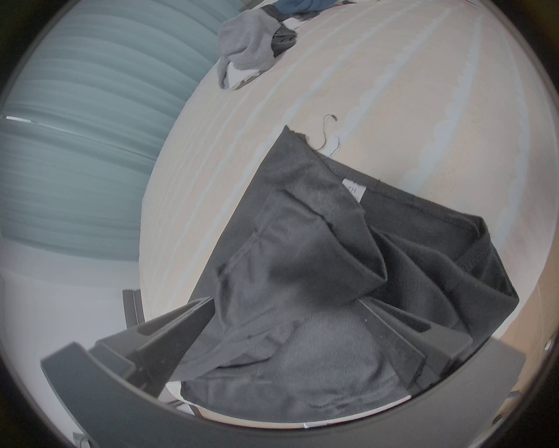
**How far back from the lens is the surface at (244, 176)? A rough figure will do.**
19 centimeters.

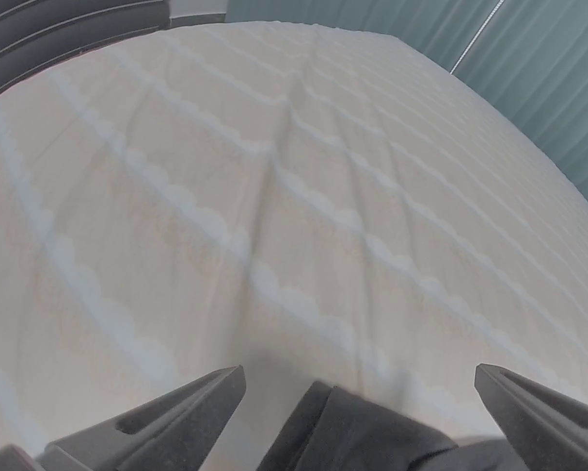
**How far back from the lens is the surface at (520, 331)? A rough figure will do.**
16 centimeters.

